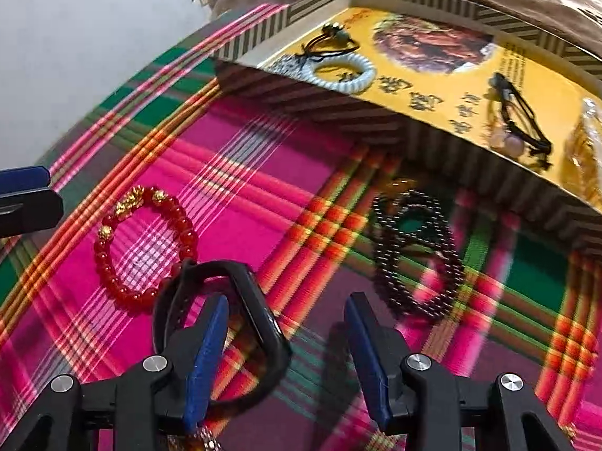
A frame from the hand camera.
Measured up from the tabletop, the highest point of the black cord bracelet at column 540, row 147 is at 0.021 m.
